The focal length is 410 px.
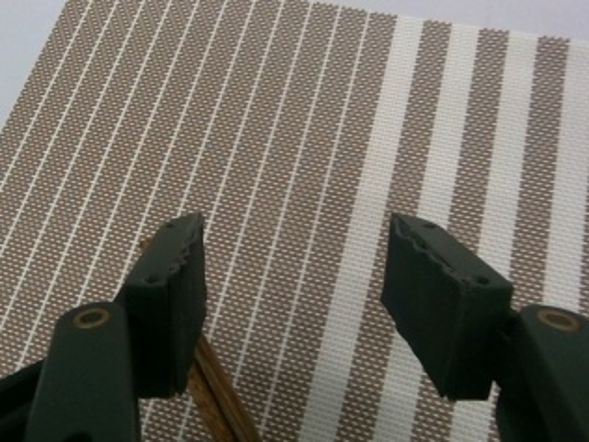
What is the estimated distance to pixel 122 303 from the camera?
7.2cm

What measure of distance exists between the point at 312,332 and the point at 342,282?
0.067ft

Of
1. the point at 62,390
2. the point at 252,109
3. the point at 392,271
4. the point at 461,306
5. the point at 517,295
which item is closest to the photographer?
the point at 62,390

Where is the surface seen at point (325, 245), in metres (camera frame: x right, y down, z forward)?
(0.011, 0.009, 0.149)

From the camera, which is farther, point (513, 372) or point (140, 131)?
point (140, 131)

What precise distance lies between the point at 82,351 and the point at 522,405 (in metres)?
0.068

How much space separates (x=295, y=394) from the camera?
134 mm

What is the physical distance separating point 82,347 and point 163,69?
0.142 metres

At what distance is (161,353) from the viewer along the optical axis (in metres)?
0.073

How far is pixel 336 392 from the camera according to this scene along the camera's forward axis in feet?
0.443

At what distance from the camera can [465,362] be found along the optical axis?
0.246ft

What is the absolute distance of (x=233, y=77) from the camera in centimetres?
16.9

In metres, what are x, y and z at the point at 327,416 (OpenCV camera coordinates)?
(0.010, 0.064, 0.133)

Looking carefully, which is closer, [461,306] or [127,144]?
[461,306]

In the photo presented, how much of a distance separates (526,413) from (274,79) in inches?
5.64

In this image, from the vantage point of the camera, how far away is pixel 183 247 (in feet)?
0.276

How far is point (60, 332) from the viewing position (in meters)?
0.063
